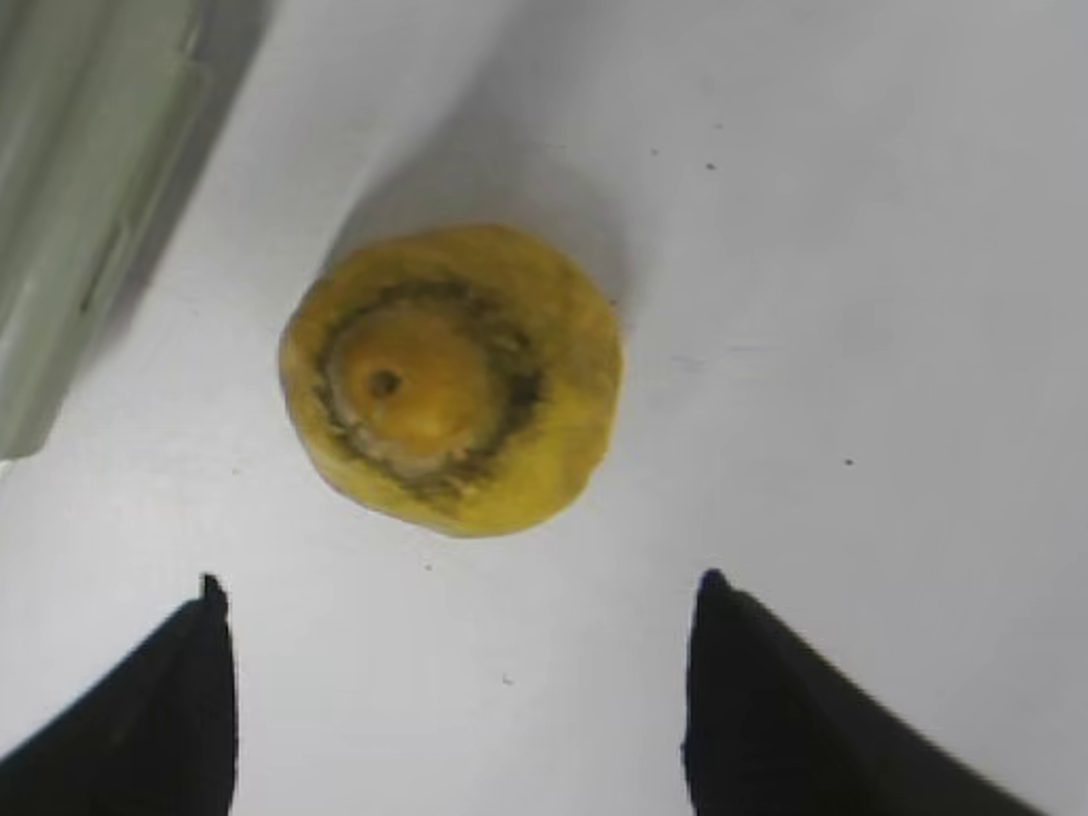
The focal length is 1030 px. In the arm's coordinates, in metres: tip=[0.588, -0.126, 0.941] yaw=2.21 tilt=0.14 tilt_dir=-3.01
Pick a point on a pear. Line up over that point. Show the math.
Pear: pixel (453, 379)
Where the gripper would land: (427, 468)
Offset right in the picture ≈ 0.005 m
Offset up in the picture ≈ 0.017 m
Picture right, in the arm's axes = (cos(yaw), sin(yaw)) = (cos(2.21), sin(2.21)) = (-0.597, 0.803)
Picture up, in the arm's axes = (-sin(yaw), cos(yaw)) = (-0.803, -0.597)
Move = offset right × picture right + offset up × picture up = 0.005 × (-0.597, 0.803) + 0.017 × (-0.803, -0.597) = (-0.017, -0.006) m
Goal = tip + move = (0.588, -0.126) + (-0.017, -0.006) = (0.571, -0.132) m
Length of the move = √((-0.017)² + (-0.006)²) = 0.018 m
Lined up already (within 0.02 m)? 0.018 < 0.02, so yes
